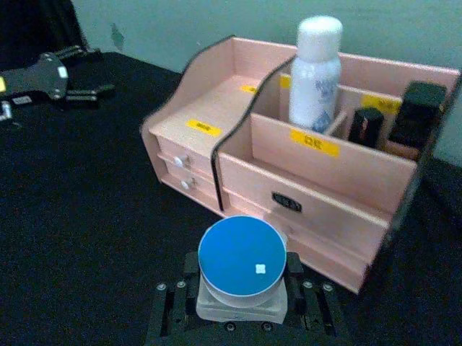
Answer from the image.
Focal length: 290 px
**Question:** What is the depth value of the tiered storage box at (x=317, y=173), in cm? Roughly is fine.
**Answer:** 29 centimetres

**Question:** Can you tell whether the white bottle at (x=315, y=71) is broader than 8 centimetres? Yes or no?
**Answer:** no

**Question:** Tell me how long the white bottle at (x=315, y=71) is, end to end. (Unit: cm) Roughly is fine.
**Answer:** 10 centimetres

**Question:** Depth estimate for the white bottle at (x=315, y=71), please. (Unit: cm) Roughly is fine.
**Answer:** 24 centimetres

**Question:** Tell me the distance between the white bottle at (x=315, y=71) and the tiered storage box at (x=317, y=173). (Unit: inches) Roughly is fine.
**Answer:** 4 inches

